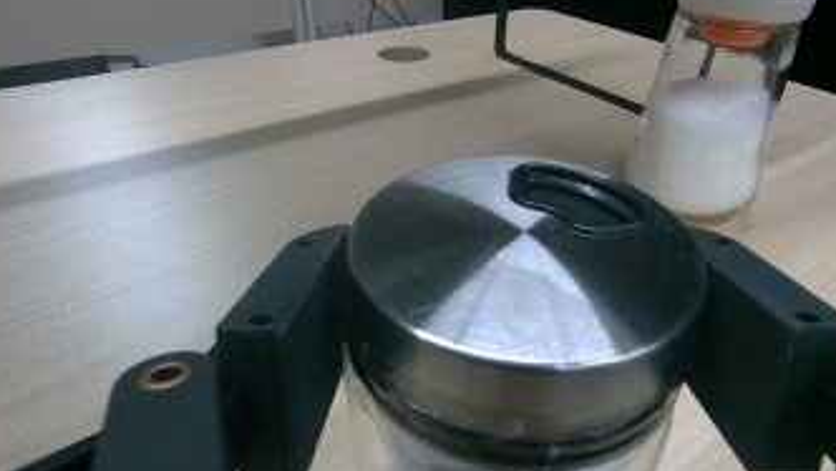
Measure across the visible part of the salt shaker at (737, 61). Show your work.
Actual size: about 6.0 cm
Opposite edges: (667, 38), (787, 78)
Size in the image = sqrt((787 - 667)^2 + (78 - 38)^2) = 126 px
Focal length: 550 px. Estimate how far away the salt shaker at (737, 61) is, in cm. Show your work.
Depth = focal length * actual size / size in the image = 550 * 6.0 / 126 = 26.2 cm
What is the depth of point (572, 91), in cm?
48.5
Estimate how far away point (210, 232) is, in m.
0.289
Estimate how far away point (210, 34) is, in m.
1.467
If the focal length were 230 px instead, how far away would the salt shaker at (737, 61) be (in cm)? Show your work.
Depth = focal length * actual size / size in the image = 230 * 6.0 / 126 = 11.0 cm
